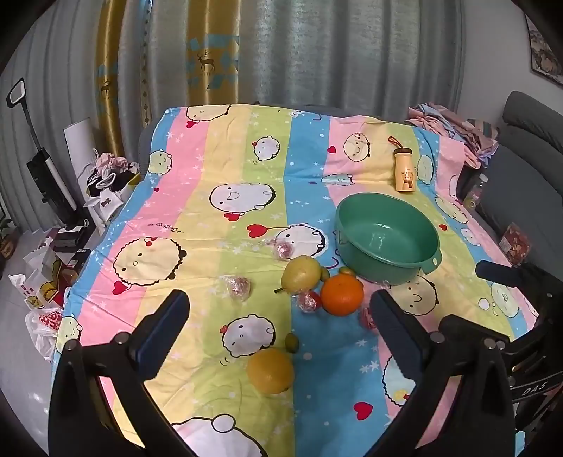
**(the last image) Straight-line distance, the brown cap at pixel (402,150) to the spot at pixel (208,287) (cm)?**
64.6

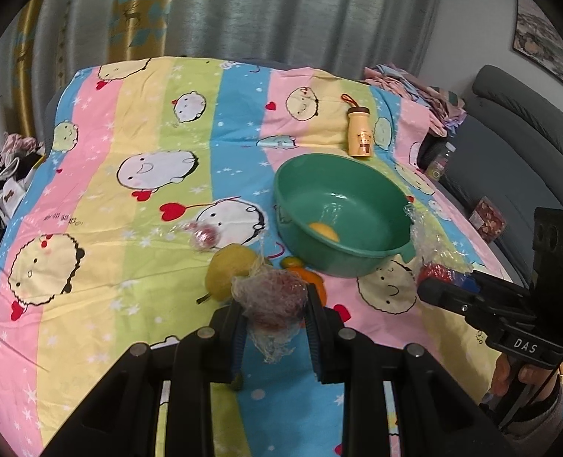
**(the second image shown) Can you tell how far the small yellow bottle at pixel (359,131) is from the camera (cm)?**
53.3

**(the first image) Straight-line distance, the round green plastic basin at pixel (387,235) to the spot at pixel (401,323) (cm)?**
40.1

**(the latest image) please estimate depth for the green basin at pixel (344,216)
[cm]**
36.9

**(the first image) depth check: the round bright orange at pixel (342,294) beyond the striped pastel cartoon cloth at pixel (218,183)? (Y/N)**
N.

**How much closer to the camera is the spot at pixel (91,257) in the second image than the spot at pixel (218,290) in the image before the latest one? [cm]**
10.0

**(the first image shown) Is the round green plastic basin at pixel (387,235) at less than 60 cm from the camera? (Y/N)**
Y.

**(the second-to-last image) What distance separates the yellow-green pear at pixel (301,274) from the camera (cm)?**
30.4

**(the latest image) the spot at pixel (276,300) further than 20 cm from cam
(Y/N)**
N.

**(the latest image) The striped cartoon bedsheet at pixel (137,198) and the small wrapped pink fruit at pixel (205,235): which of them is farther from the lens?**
striped cartoon bedsheet

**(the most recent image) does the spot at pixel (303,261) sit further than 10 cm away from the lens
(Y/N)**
Y.

